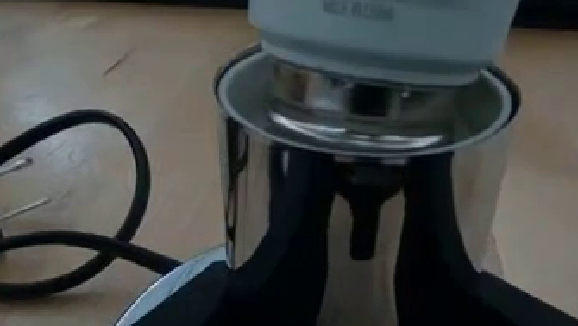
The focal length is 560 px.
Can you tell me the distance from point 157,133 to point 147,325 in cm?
17.6

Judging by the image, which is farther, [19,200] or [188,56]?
[188,56]

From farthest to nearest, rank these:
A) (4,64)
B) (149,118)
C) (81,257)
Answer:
(4,64) > (149,118) > (81,257)

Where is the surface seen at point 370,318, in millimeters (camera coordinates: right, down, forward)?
(11, 21, 73)

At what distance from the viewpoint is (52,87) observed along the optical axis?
27.8 cm

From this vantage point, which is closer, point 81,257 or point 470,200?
point 470,200

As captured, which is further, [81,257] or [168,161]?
[168,161]

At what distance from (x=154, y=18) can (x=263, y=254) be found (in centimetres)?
33.3

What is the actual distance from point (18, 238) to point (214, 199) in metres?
0.06

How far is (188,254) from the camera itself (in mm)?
170

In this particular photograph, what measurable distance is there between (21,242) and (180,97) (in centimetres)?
12.7

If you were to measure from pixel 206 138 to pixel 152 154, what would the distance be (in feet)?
0.08

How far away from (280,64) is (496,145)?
2.9 cm

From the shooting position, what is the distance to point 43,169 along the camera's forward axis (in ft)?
0.69

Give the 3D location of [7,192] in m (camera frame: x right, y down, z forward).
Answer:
(-0.100, 0.011, 0.198)

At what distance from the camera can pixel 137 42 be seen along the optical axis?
0.34 meters

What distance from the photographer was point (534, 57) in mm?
324

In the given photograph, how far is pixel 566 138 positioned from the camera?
239mm

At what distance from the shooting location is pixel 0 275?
161mm

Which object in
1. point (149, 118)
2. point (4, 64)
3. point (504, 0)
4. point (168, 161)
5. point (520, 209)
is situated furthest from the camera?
point (4, 64)

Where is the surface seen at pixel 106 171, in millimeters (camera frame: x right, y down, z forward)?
(-69, 3, 211)

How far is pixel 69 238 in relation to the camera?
15.7 cm

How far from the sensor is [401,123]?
0.07 meters
